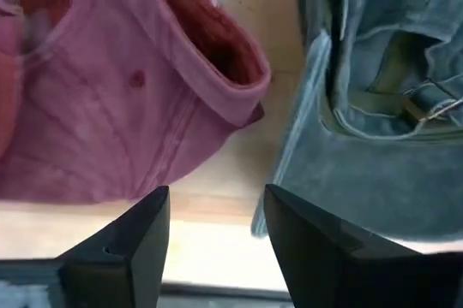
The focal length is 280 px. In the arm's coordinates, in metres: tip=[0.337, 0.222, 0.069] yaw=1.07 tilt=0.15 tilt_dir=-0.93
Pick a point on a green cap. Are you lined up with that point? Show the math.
Green cap: pixel (378, 145)
Where the gripper would land: (220, 130)
Offset right in the picture: about 0.094 m
Offset up in the picture: about -0.005 m
Picture right, in the arm's axes = (cos(yaw), sin(yaw)) = (cos(1.07), sin(1.07)) = (0.480, 0.877)
Picture up, in the arm's axes = (-sin(yaw), cos(yaw)) = (-0.877, 0.480)
Move = offset right * picture right + offset up * picture up = 0.094 * (0.480, 0.877) + (-0.005) * (-0.877, 0.480) = (0.050, 0.080) m
Goal = tip + move = (0.337, 0.222) + (0.050, 0.080) = (0.387, 0.302) m
Distance to move = sqrt(0.050^2 + 0.080^2) = 0.094 m
Lined up (within 0.02 m)? 0.094 >= 0.02, so no
